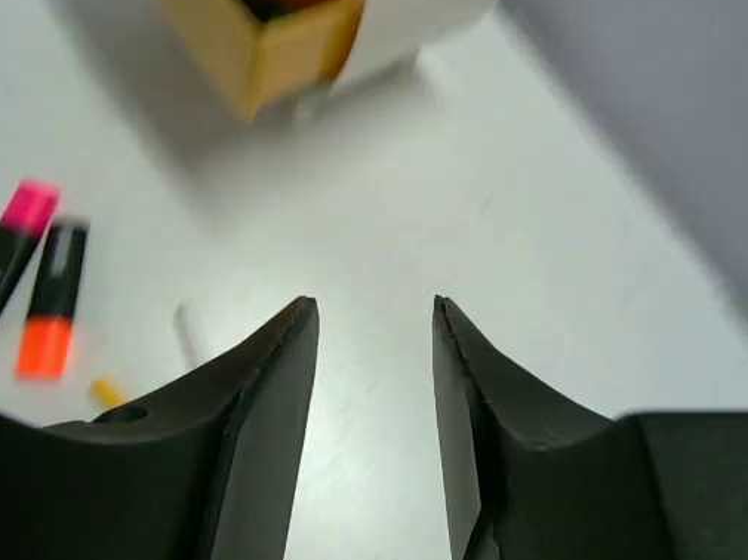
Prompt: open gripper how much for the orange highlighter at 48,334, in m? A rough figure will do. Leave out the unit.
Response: 0.03

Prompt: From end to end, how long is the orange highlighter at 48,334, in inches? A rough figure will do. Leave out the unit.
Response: 4

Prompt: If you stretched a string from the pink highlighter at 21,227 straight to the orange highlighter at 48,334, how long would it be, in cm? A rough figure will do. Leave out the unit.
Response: 8

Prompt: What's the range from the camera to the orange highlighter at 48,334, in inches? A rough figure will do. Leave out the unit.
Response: 14

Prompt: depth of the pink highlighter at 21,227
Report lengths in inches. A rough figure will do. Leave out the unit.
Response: 15

